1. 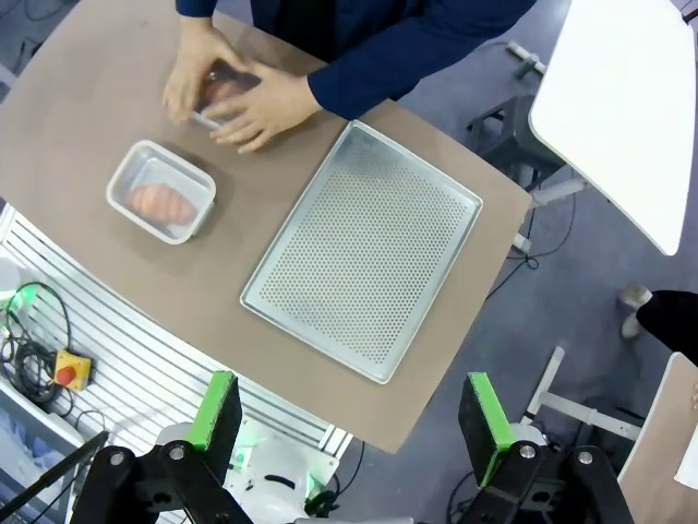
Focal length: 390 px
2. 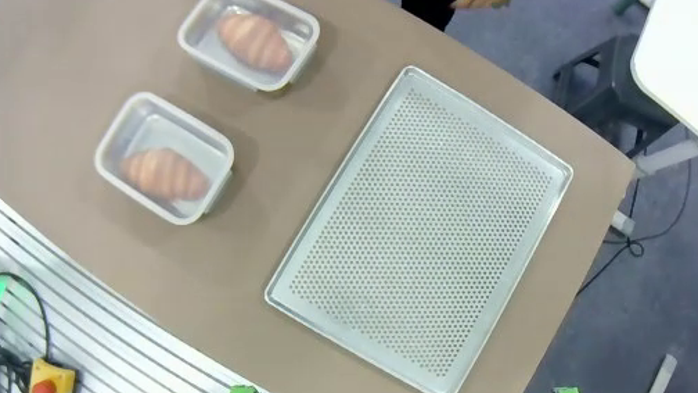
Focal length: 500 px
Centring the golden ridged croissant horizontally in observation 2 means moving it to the right.
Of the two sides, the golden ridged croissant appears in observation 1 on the left.
